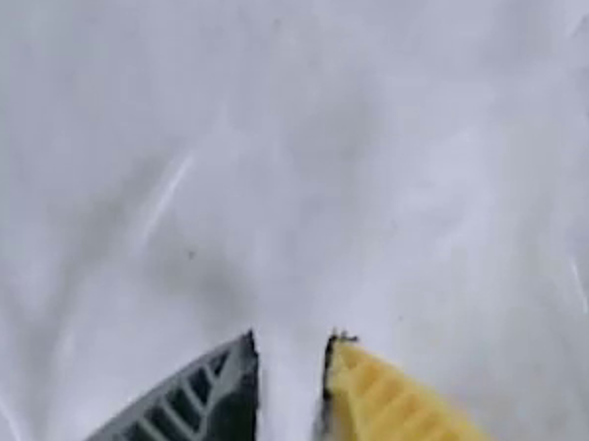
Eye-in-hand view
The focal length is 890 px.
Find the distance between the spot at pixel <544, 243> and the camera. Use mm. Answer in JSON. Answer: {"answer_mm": 132}
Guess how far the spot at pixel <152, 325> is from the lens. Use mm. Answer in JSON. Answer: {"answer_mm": 132}
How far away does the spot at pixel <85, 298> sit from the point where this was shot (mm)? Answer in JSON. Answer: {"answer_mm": 130}
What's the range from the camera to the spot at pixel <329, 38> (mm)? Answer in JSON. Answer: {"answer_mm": 123}
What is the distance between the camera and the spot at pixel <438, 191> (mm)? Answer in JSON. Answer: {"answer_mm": 129}
